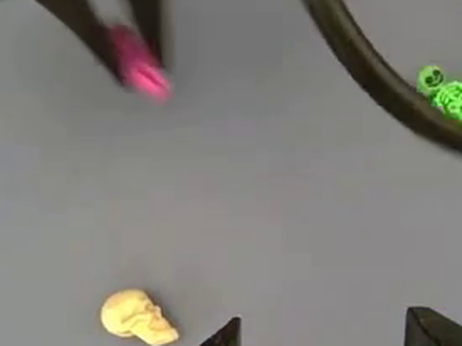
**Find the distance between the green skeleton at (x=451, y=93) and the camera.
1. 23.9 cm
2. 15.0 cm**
1

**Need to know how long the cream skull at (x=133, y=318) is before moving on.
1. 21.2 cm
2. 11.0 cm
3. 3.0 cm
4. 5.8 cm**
3

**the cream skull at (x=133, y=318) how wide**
1.8 cm.

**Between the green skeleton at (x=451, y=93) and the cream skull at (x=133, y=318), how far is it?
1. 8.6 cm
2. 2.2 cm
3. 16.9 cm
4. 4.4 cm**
3

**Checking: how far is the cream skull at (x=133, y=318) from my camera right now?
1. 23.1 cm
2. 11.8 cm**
1

